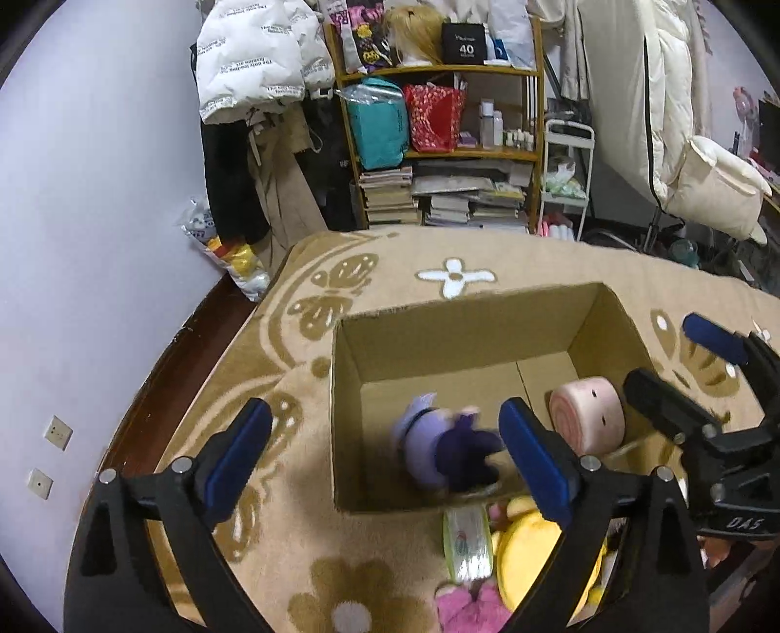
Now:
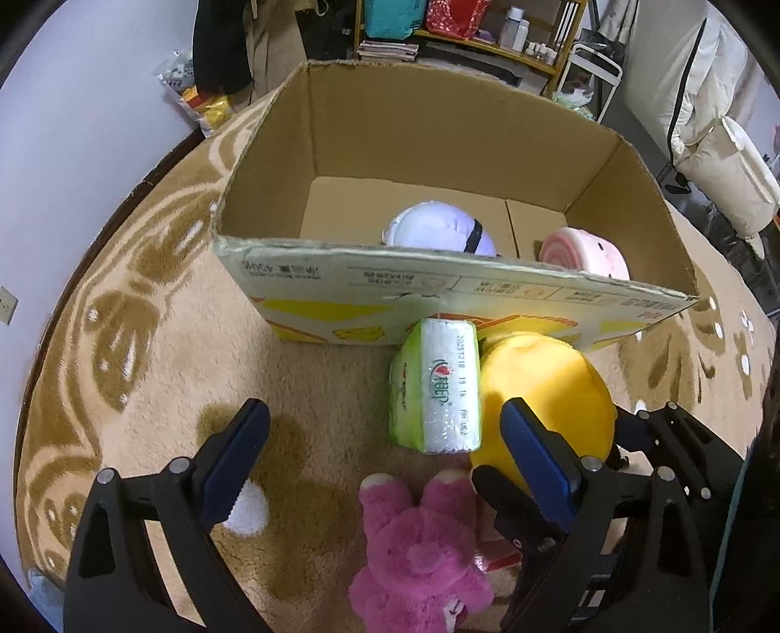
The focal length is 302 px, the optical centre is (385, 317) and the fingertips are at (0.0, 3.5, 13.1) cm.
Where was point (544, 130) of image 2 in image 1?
[535, 311]
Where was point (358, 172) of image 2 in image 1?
[393, 376]
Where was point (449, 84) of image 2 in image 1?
[453, 309]
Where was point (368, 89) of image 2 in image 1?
[391, 328]
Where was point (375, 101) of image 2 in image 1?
[398, 335]
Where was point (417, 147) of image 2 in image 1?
[437, 353]
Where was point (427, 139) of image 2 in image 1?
[443, 347]
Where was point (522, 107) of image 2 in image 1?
[515, 304]
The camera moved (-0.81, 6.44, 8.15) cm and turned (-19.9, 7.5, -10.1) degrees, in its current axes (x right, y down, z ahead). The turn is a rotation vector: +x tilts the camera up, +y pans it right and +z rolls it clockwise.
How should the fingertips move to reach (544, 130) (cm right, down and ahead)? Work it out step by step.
In image 1: (535, 311)
Lens distortion: too large to triangulate
Depth ≈ 16.3 cm
Right of the camera ≈ 11.4 cm
Down from the camera ≈ -13.5 cm
Offset = (right, down, depth) - fingertips = (11.4, -13.5, 16.3) - (0.0, 3.5, 13.1) = (11.4, -17.0, 3.2) cm
Would the fingertips close on that exact spot? no
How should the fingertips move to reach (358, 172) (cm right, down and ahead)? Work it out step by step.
In image 1: (393, 376)
Lens distortion: too large to triangulate
Depth ≈ 21.6 cm
Right of the camera ≈ -2.2 cm
Down from the camera ≈ -11.4 cm
Offset = (right, down, depth) - fingertips = (-2.2, -11.4, 21.6) - (0.0, 3.5, 13.1) = (-2.2, -14.9, 8.5) cm
Would the fingertips close on that exact spot? no
